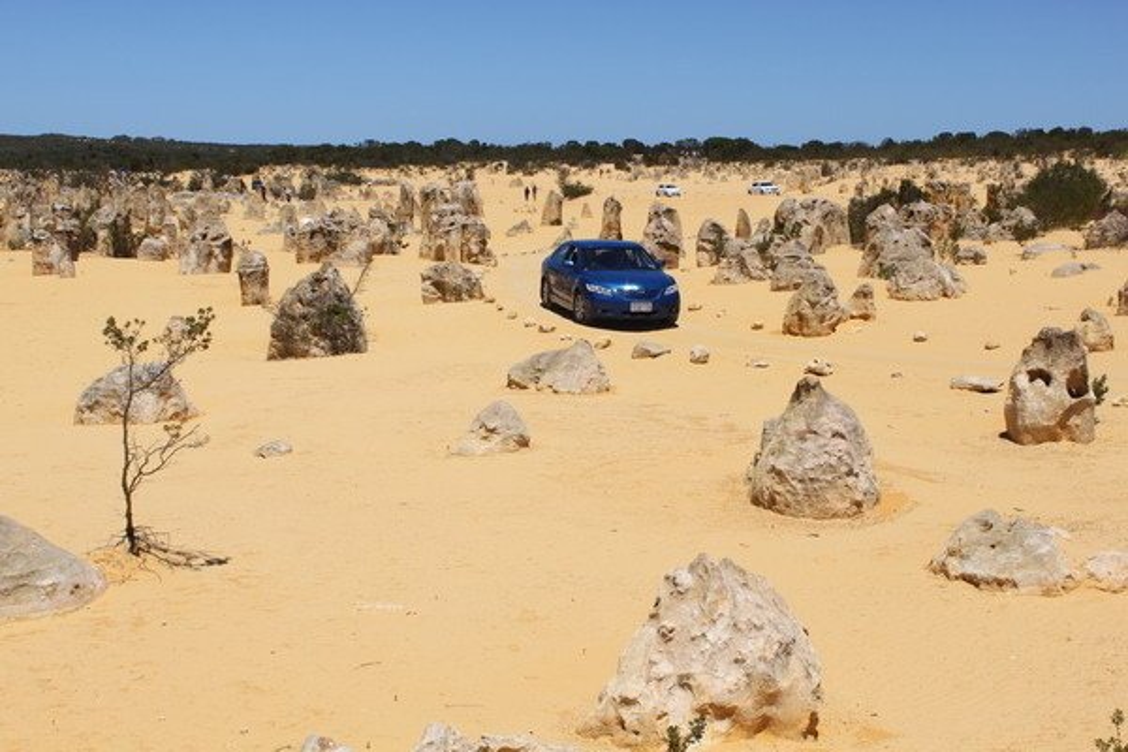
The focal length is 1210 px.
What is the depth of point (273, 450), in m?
12.008
